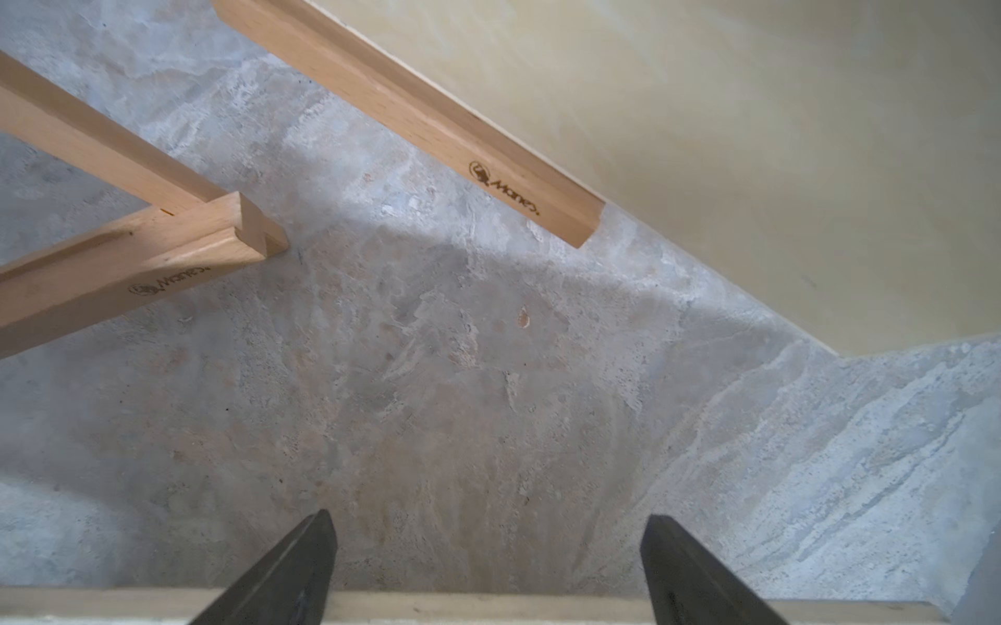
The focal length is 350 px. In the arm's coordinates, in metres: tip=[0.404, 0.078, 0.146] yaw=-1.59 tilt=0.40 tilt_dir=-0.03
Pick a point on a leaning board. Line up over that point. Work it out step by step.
Leaning board: at (758, 135)
Where the gripper would land: (488, 397)
Error right in the image: about 0.082 m
Error up in the image: about 0.106 m
Image right, in the arm's axes = (cos(yaw), sin(yaw)) = (cos(-1.59), sin(-1.59)) = (-0.019, -1.000)
Image up, in the arm's axes = (-sin(yaw), cos(yaw)) = (1.000, -0.019)
Move = error right * image right + error up * image up = 0.082 * (-0.019, -1.000) + 0.106 * (1.000, -0.019) = (0.104, -0.084) m
Goal = tip + move = (0.404, 0.078) + (0.104, -0.084) = (0.508, -0.006) m
Distance to move = sqrt(0.104^2 + (-0.084)^2) = 0.134 m
Already lined up (within 0.02 m)? 0.134 >= 0.02, so no
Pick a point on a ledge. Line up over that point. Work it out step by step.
Ledge: at (434, 124)
Where the gripper would land: (488, 397)
Error right in the image: about -0.025 m
Error up in the image: about 0.131 m
Image right, in the arm's axes = (cos(yaw), sin(yaw)) = (cos(-1.59), sin(-1.59)) = (-0.019, -1.000)
Image up, in the arm's axes = (-sin(yaw), cos(yaw)) = (1.000, -0.019)
Move = error right * image right + error up * image up = -0.025 * (-0.019, -1.000) + 0.131 * (1.000, -0.019) = (0.131, 0.023) m
Goal = tip + move = (0.404, 0.078) + (0.131, 0.023) = (0.535, 0.101) m
Distance to move = sqrt(0.131^2 + 0.023^2) = 0.133 m
Already lined up (within 0.02 m)? 0.133 >= 0.02, so no
